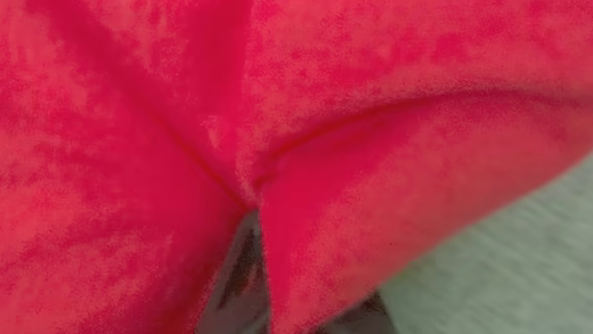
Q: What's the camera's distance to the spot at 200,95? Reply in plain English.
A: Seen from the camera, the spot at 200,95 lies at a depth of 3.9 in.
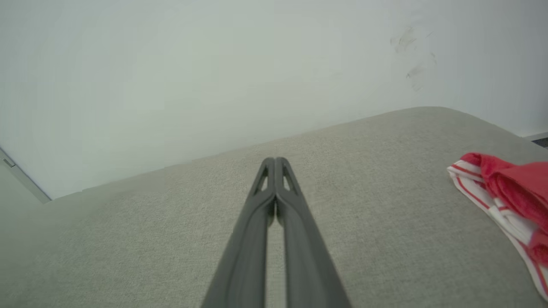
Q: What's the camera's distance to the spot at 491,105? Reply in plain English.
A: Seen from the camera, the spot at 491,105 lies at a depth of 22.9 in.
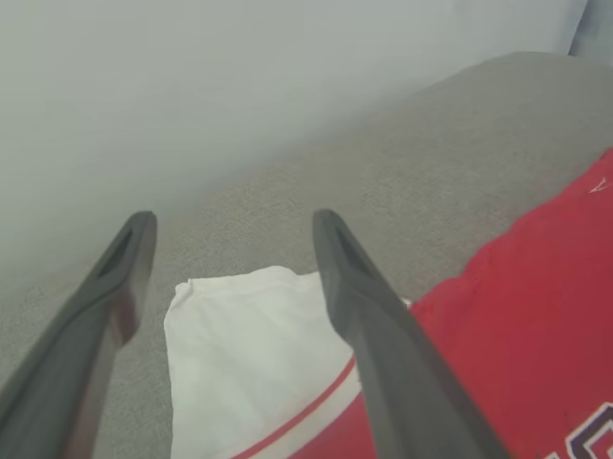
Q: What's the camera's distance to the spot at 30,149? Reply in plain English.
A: Seen from the camera, the spot at 30,149 lies at a depth of 15.2 in.
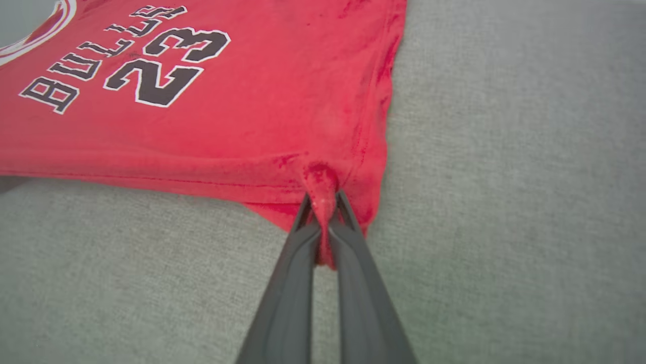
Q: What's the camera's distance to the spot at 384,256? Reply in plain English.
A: Seen from the camera, the spot at 384,256 lies at a depth of 5.1 in.
